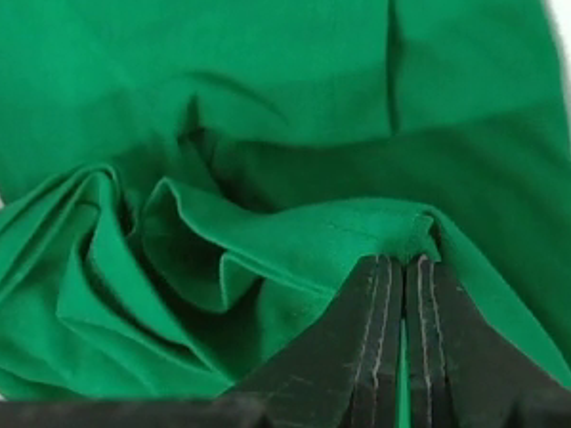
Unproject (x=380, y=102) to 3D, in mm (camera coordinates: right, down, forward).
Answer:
(28, -33, 219)

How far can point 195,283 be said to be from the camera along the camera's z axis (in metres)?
0.242

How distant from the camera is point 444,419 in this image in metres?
0.074

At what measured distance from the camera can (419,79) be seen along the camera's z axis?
0.696 ft

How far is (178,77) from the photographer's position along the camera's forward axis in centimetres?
25.1

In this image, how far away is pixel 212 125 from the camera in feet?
0.829

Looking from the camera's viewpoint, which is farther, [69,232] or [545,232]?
[69,232]

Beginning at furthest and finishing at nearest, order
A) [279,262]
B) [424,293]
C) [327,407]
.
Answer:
[279,262] → [424,293] → [327,407]

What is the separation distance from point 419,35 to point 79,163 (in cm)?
14.7

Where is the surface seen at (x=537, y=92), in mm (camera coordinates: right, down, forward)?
(69, -33, 197)

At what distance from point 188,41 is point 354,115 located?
2.34 inches

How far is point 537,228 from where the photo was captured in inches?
8.33

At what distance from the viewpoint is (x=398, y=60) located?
0.213 meters

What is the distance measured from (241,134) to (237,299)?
2.08 inches

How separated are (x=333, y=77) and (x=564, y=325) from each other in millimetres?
101

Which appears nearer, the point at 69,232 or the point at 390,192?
the point at 390,192

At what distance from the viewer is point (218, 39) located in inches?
9.29

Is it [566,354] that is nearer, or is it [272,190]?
[566,354]

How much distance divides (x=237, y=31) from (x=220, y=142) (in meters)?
0.040

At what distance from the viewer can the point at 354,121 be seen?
226mm

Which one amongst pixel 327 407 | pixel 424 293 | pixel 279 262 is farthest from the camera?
pixel 279 262

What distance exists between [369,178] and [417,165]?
17 mm

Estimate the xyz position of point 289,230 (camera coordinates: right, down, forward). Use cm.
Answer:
(0.2, 0.4, 20.0)
